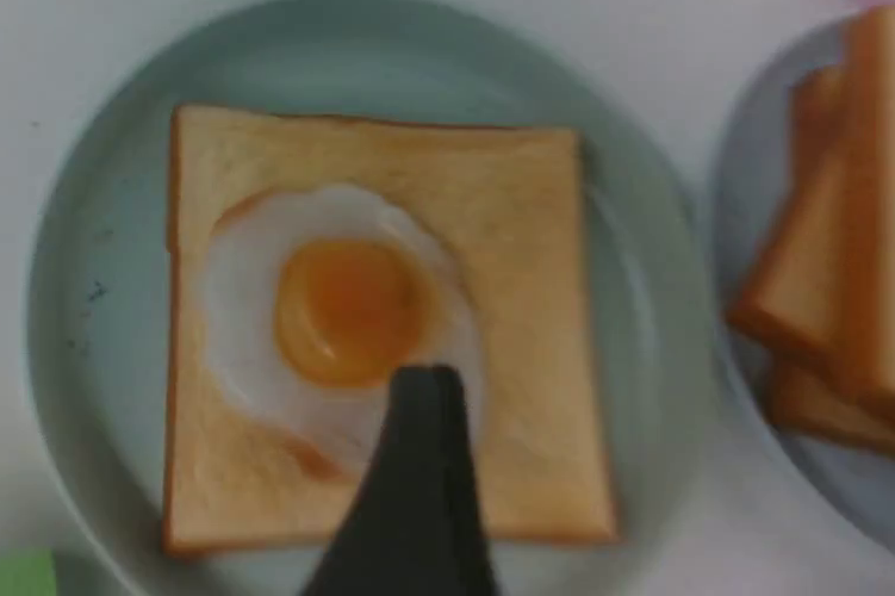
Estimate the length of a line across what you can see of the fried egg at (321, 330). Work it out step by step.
True size ≈ 6.7 cm
Opposite edges: (208, 366), (460, 286)
Size in the image = √((460 - 208)² + (366 - 286)²) = 264 px
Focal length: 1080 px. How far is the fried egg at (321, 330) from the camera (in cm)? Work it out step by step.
Distance from the camera = focal length · true size / size in the image = 1080 · 6.7 / 264 = 27.4 cm
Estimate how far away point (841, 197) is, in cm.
31.2
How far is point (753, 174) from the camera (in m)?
0.34
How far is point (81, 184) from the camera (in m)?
0.28
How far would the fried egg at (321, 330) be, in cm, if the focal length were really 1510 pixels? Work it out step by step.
Distance from the camera = focal length · true size / size in the image = 1510 · 6.7 / 264 = 38.3 cm
